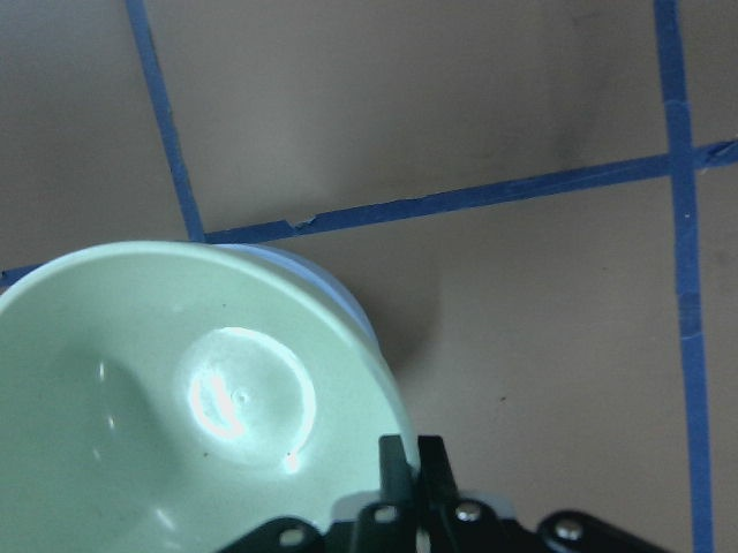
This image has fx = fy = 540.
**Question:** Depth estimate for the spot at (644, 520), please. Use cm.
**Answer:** ~29 cm

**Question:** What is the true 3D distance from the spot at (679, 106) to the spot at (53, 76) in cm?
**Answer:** ~31 cm

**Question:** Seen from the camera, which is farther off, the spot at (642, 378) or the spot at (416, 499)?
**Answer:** the spot at (642, 378)

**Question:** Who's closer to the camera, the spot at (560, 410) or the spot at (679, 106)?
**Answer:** the spot at (679, 106)

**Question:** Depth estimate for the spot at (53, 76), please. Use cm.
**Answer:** ~29 cm

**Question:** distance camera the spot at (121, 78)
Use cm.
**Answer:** ~28 cm

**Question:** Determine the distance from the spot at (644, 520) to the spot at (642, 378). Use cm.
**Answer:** ~8 cm

